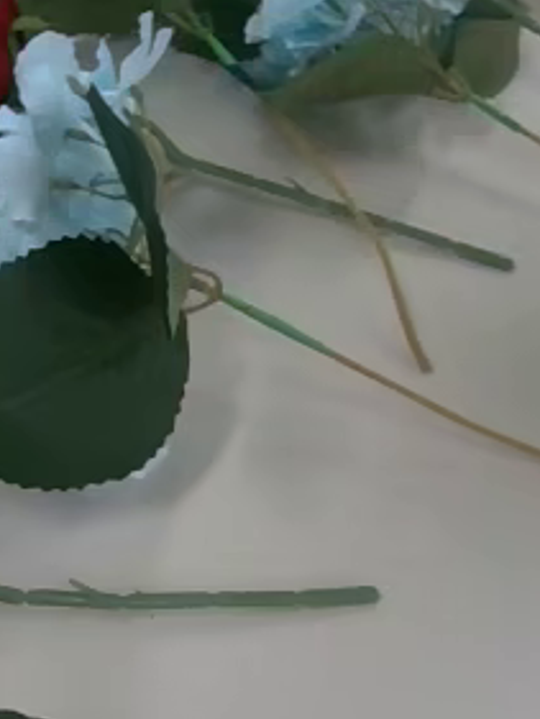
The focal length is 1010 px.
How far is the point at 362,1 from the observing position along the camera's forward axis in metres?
0.493

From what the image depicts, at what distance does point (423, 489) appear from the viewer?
1.346ft

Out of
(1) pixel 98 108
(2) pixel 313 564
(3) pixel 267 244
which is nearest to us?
(1) pixel 98 108

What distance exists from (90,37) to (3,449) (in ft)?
0.919

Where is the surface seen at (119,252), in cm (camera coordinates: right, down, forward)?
(-5.2, -3.7, 34.6)

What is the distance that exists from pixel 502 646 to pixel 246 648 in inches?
3.85

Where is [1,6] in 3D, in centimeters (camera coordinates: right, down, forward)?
(-11.5, -15.1, 43.3)

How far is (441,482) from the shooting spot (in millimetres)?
414

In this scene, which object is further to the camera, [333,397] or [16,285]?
[333,397]

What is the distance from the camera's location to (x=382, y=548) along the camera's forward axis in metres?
0.390

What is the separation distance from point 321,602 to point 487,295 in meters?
0.184

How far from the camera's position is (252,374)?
42.7cm

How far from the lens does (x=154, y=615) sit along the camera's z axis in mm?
355

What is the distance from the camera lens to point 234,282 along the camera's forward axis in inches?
17.94

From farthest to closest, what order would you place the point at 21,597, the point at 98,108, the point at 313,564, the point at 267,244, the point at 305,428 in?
1. the point at 267,244
2. the point at 305,428
3. the point at 313,564
4. the point at 21,597
5. the point at 98,108

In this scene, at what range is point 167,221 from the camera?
0.470 metres

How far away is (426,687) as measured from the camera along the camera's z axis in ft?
1.181

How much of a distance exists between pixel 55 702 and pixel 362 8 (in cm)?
34.9

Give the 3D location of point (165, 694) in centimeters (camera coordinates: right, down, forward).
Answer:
(-3.6, 11.6, 33.9)

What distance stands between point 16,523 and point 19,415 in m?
0.054

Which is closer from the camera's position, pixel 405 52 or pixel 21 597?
pixel 21 597

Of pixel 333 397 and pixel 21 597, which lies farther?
pixel 333 397

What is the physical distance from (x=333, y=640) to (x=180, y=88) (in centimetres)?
30.1
